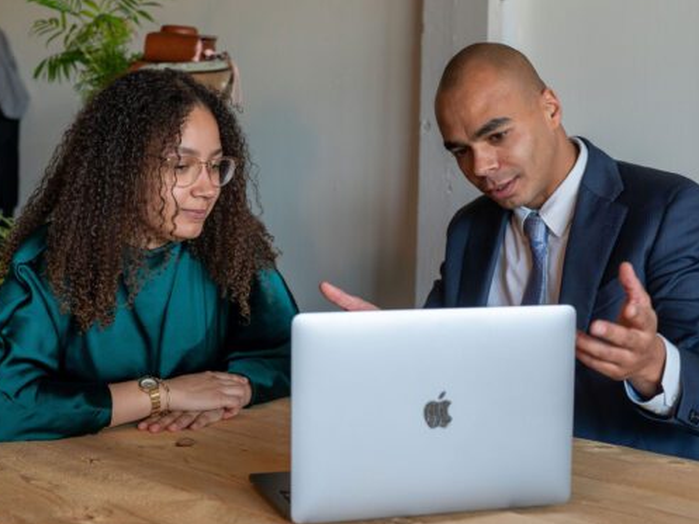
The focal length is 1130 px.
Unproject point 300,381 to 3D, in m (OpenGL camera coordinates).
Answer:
(-0.06, -0.14, -1.31)

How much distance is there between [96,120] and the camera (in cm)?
218

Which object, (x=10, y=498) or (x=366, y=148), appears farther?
(x=366, y=148)

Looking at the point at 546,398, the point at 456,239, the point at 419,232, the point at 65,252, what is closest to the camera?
the point at 546,398

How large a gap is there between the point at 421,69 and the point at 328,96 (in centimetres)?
43

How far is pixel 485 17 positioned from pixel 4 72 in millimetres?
2546

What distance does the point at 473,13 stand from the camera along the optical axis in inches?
122

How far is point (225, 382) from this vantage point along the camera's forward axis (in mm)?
2037

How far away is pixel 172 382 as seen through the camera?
6.49ft

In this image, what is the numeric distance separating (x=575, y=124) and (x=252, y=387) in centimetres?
125

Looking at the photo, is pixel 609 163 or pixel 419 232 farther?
pixel 419 232

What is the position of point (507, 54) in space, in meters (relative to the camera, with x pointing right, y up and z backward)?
(0.32, 0.43, -2.31)

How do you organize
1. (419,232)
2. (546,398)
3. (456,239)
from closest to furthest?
(546,398) < (456,239) < (419,232)

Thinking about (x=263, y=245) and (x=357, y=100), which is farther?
(x=357, y=100)

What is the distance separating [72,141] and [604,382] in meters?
1.12

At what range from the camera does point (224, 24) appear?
3944mm

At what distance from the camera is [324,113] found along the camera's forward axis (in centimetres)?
364

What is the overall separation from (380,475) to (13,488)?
53cm

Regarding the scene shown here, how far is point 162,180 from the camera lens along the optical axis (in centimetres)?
209

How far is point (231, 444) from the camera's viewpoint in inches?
71.3

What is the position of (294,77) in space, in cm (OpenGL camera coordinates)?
(-18, 61, -372)

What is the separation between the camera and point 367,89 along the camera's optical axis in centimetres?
352

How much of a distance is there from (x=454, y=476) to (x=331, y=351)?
228mm
